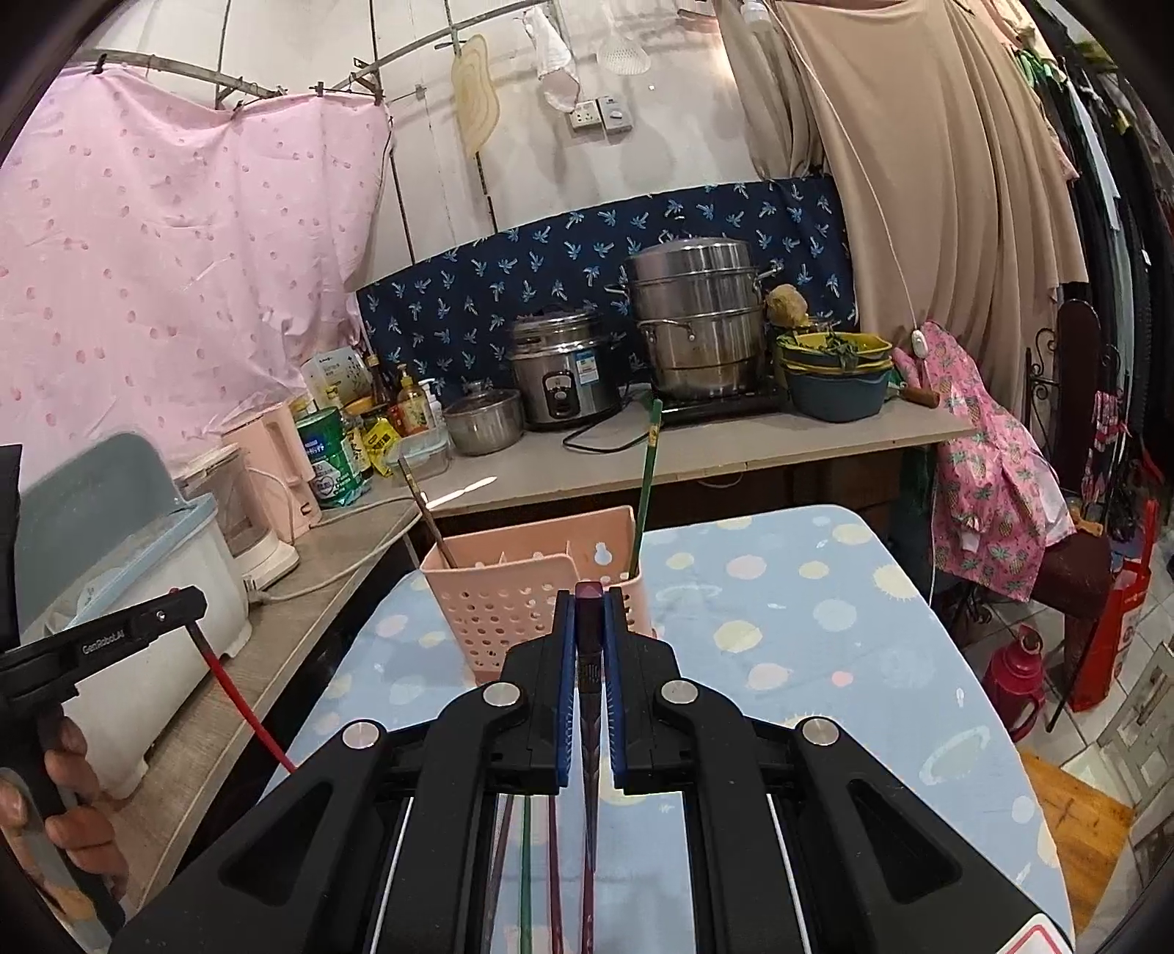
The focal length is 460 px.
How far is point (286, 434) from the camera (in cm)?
68.0
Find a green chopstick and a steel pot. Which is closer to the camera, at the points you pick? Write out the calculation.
Green chopstick: at (658, 405), depth ≈ 37.3 cm
Steel pot: at (483, 422), depth ≈ 98.8 cm
Depths: 37.3 < 98.8
Answer: green chopstick
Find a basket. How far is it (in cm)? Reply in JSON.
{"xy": [499, 601], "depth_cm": 37.3}
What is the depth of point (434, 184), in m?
1.130
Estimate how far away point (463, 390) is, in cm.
139.0
